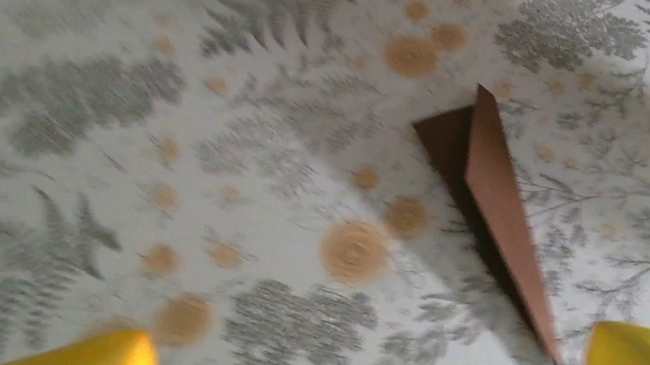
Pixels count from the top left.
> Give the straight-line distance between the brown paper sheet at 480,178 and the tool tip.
21.8cm.
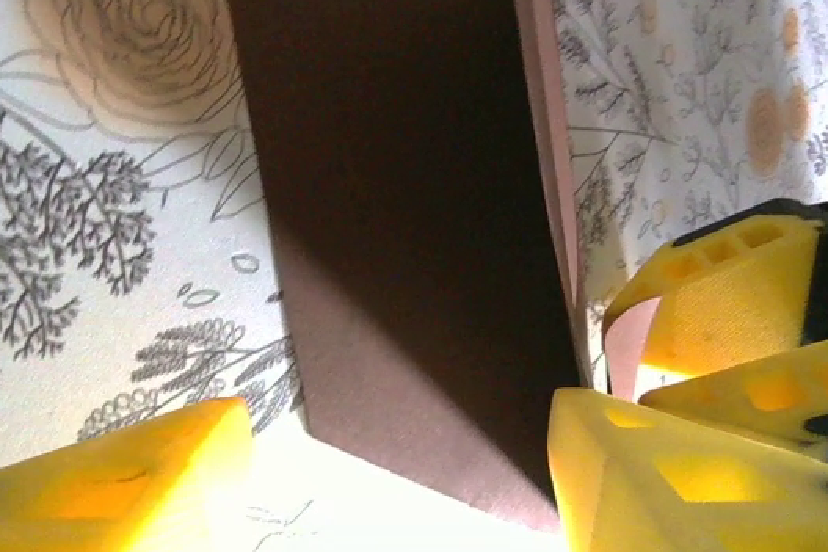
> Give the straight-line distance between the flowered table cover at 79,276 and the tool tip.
5.6cm.
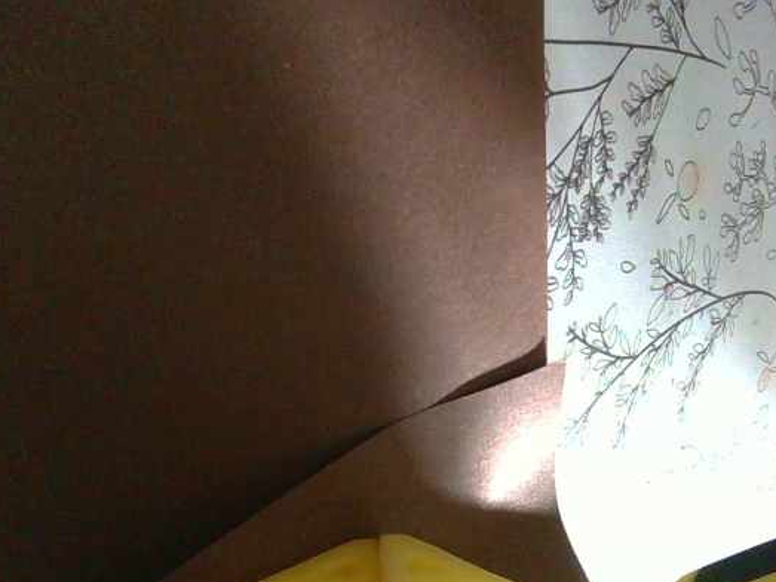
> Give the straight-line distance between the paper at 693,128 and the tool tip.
11.5cm.
